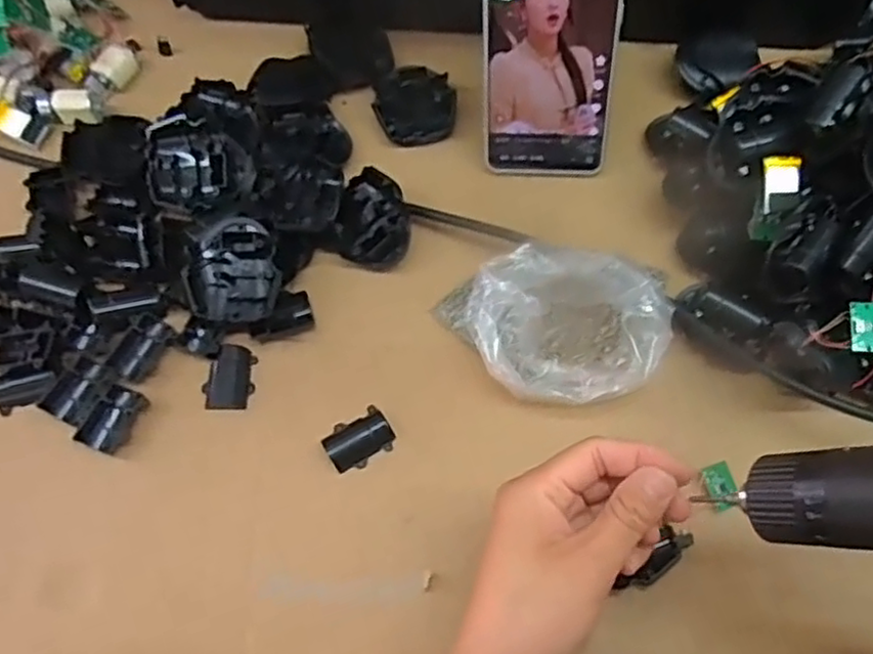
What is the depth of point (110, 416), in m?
0.385
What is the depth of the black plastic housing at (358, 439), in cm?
39.2
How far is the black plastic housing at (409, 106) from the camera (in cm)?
45.8
